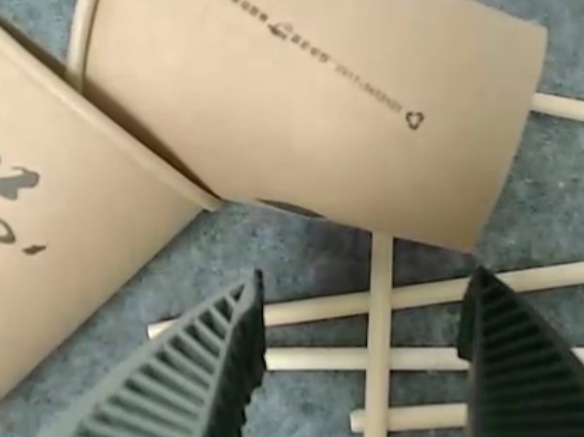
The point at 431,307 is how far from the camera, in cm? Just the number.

17.3

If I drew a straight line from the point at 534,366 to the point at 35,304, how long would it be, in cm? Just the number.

9.8

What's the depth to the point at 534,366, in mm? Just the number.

97

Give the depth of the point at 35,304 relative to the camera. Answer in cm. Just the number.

13.6

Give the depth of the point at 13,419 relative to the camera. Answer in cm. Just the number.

17.8

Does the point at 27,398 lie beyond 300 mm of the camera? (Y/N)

N

